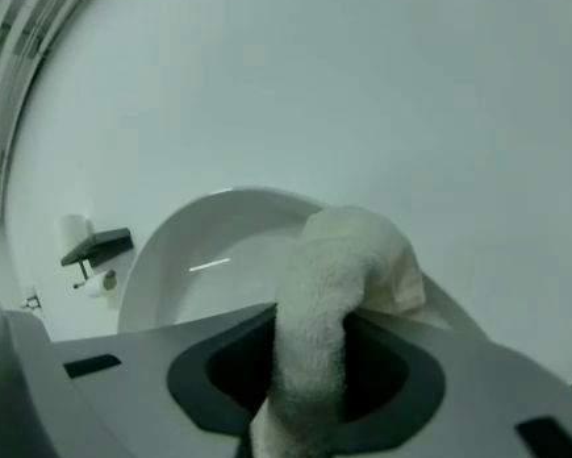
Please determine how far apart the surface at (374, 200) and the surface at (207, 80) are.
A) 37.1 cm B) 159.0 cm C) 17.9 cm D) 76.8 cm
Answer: A
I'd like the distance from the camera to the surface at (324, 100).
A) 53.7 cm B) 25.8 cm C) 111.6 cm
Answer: B
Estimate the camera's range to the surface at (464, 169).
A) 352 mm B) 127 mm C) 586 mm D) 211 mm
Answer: D
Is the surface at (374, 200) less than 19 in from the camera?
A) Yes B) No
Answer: A
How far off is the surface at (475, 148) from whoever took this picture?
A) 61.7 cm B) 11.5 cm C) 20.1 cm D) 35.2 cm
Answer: C
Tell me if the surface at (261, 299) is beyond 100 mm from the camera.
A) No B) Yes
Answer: B
